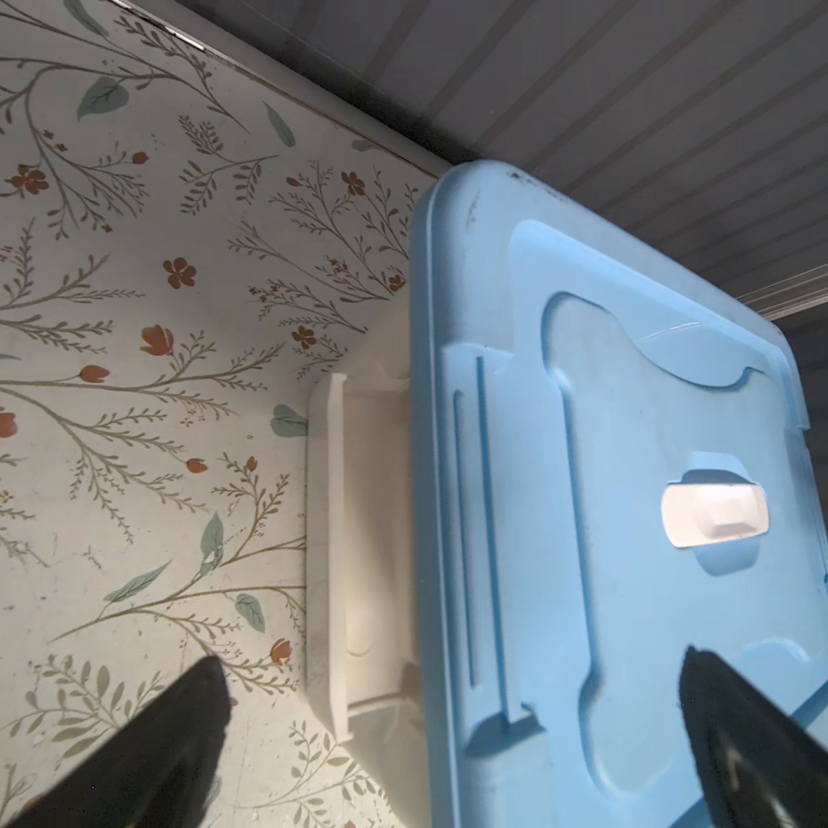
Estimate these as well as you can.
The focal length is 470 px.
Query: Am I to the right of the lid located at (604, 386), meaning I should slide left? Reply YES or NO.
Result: NO
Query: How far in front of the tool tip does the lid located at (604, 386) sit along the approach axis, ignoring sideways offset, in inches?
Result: 4.0 inches
